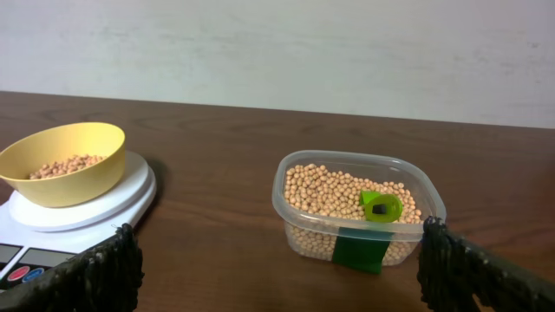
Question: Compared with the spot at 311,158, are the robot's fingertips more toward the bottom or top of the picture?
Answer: bottom

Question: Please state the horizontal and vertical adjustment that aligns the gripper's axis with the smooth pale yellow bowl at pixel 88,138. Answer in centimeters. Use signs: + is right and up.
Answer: [-23.7, -5.6]

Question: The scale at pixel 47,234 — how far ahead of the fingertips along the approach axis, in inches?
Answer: 5.7

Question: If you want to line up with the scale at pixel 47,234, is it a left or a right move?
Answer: left

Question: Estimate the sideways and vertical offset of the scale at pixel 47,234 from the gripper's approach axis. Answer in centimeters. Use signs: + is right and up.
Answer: [-22.6, -11.5]

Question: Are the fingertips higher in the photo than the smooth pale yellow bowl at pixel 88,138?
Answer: no

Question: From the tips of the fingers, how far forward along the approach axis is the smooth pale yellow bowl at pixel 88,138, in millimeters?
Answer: 254

